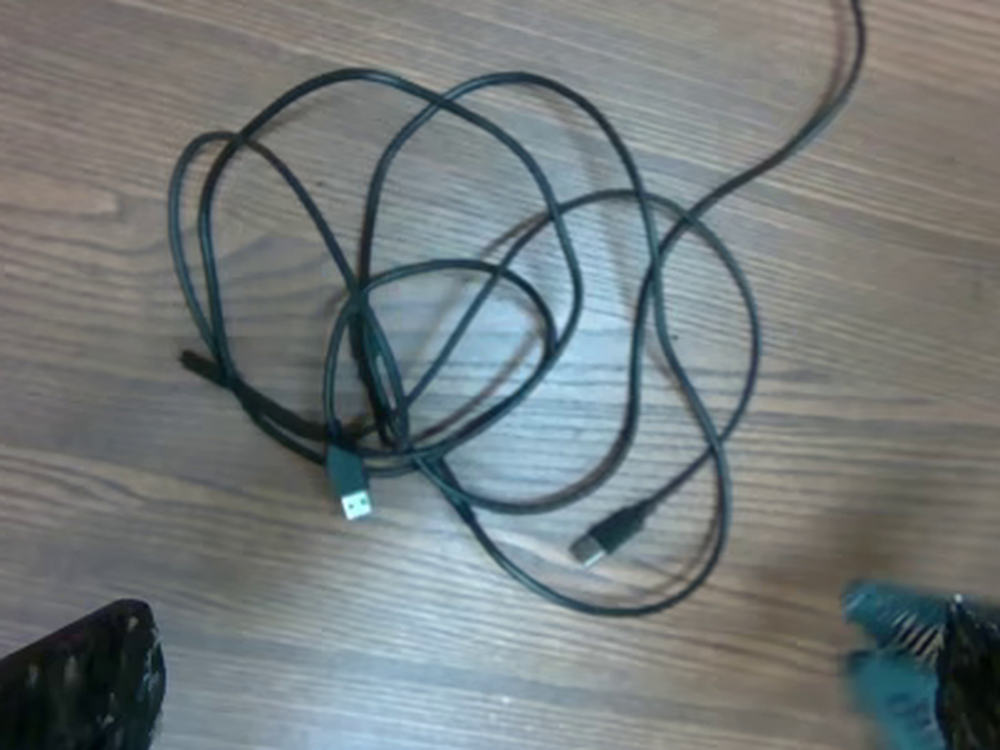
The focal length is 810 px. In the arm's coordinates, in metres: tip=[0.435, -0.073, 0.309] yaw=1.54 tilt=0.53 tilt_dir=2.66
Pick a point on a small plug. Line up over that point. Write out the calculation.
Small plug: pixel (347, 474)
Where the gripper would land: (403, 444)
Offset right in the picture ≈ -0.027 m
Offset up in the picture ≈ -0.012 m
Picture right, in the arm's axes = (cos(yaw), sin(yaw)) = (cos(1.54), sin(1.54)) = (0.031, 1.000)
Picture up, in the arm's axes = (-sin(yaw), cos(yaw)) = (-1.000, 0.031)
Move = offset right · picture right + offset up · picture up = -0.027 · (0.031, 1.000) + (-0.012) · (-1.000, 0.031) = (0.011, -0.027) m
New position = tip + move = (0.435, -0.073) + (0.011, -0.027) = (0.446, -0.100) m
Length of the move = √(0.011² + (-0.027)²) = 0.029 m
Lined up to begin with (within 0.02 m)? 0.029 ≥ 0.02, so no
